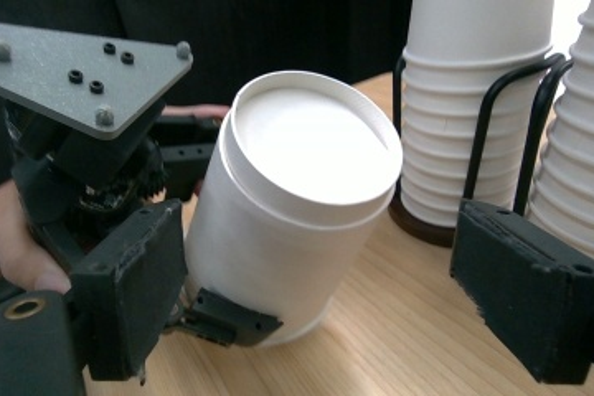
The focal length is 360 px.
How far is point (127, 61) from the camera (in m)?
0.130
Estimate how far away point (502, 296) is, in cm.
7.7
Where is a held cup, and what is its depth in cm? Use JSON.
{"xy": [292, 207], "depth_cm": 11.6}
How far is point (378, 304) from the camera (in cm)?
23.6
